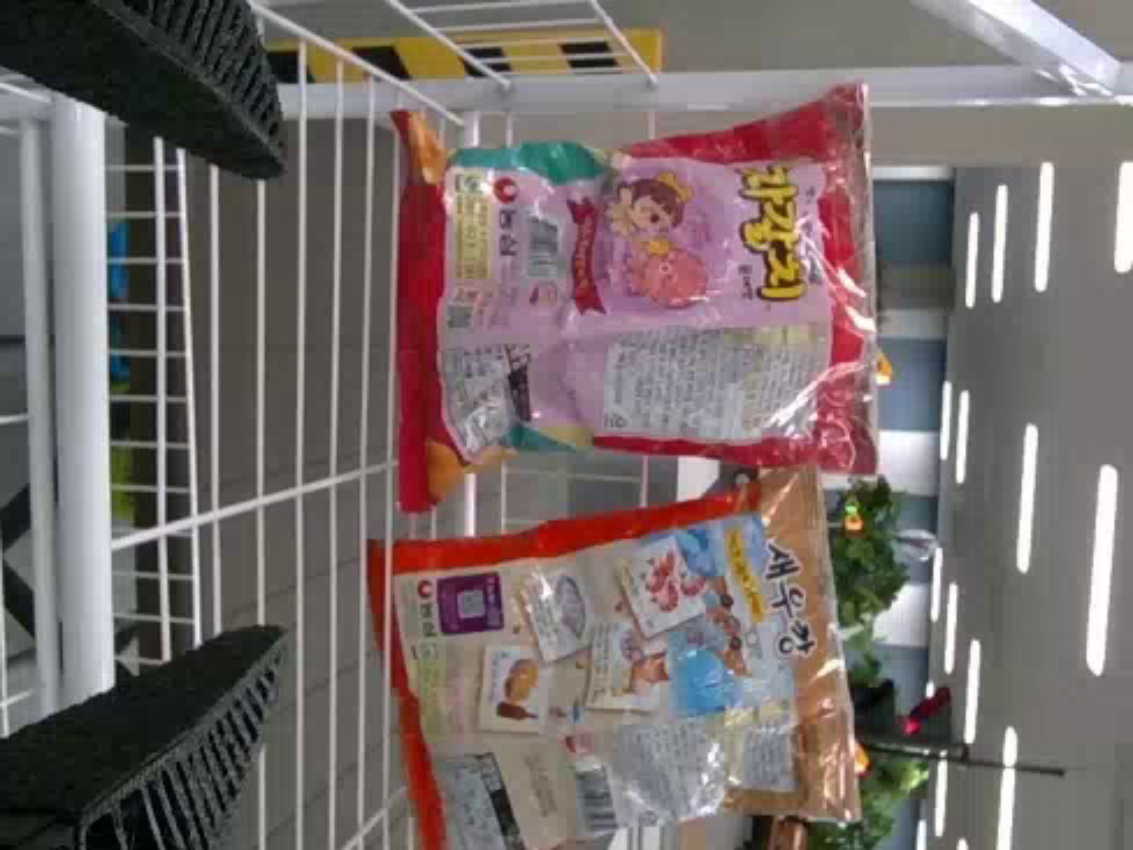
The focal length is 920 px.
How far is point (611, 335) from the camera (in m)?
0.39
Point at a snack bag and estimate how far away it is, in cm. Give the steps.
Location: (616, 670)
Edge pixels: (401, 708), (839, 641)
Size in the image = √((839 − 401)² + (708 − 641)²) = 443 px
Actual size ≈ 20.4 cm
Depth = focal length × actual size ÷ size in the image = 920 × 20.4 ÷ 443 = 42.4 cm
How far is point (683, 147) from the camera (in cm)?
41.6
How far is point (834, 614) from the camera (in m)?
0.42
